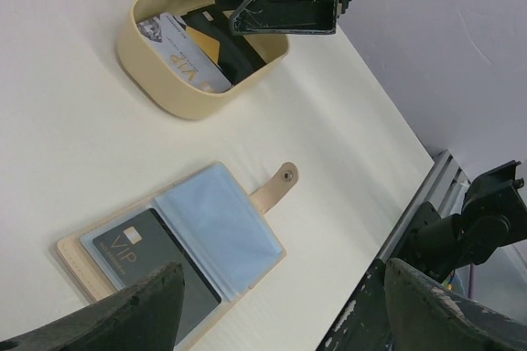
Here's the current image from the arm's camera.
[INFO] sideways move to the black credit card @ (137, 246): Left: 9.8 centimeters
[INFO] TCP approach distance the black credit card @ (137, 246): 7.4 centimeters
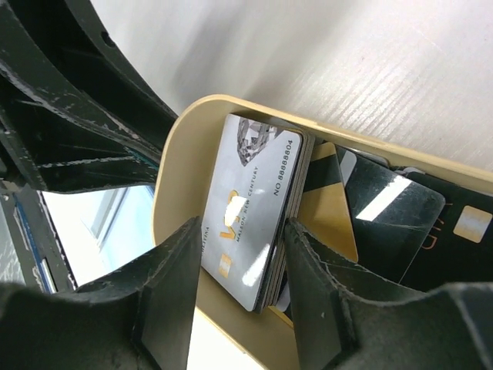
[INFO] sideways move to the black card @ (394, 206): Right: 5.8 centimeters
